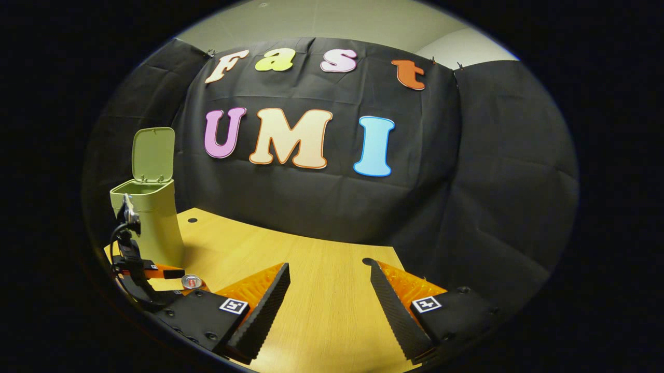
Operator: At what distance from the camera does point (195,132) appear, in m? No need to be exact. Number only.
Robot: 0.64
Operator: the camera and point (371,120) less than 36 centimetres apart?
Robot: No
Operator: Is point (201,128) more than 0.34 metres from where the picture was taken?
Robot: Yes
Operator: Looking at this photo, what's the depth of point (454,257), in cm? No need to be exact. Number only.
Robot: 60
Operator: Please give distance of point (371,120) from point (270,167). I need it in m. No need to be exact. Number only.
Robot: 0.49
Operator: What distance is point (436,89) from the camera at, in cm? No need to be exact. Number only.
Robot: 59
